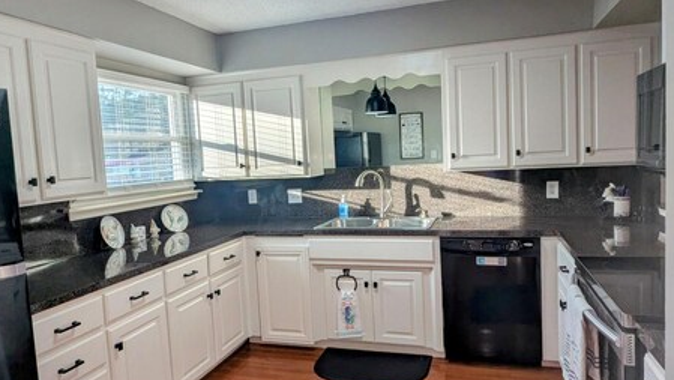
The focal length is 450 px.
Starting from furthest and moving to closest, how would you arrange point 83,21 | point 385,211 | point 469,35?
1. point 385,211
2. point 469,35
3. point 83,21

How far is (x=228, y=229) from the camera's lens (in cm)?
337

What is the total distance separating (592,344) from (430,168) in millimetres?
1877

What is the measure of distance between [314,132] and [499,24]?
1506 millimetres

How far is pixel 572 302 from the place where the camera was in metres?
1.96

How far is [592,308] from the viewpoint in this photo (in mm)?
1701

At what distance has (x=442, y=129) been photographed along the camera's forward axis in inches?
129

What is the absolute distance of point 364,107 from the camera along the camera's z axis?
353 cm

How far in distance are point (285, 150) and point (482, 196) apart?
1.51 meters

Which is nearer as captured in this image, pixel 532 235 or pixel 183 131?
pixel 532 235

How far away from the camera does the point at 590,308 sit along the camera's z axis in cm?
169

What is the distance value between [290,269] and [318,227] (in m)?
0.36

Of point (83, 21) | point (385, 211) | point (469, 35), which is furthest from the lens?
point (385, 211)

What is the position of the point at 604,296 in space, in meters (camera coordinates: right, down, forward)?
(0.90, 0.36, 1.50)

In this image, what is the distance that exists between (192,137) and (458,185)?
7.10 ft

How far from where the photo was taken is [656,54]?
2.64 meters

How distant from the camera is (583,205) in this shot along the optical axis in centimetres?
307

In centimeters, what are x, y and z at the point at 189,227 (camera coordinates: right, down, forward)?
(-118, 30, 363)

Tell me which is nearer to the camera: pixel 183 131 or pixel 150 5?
pixel 150 5

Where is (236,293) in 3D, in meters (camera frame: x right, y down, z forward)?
(-0.70, 0.72, 3.15)

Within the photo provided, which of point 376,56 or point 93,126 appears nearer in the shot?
point 93,126

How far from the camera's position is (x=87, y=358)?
199 cm

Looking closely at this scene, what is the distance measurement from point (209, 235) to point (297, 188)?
883 mm
